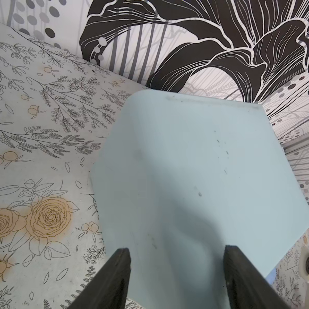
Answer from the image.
End effector frame, image vertical: up or down toward the drawer at (186, 165)? Answer in a sentence.
For the fingers to point right at the drawer at (186, 165), the wrist-cam view says move up.

Work out how far the drawer at (186, 165) is from the camera's viewpoint. (Unit: cm) A rough figure will do. Answer in a sentence.
In camera coordinates, the drawer at (186, 165) has a depth of 11 centimeters.

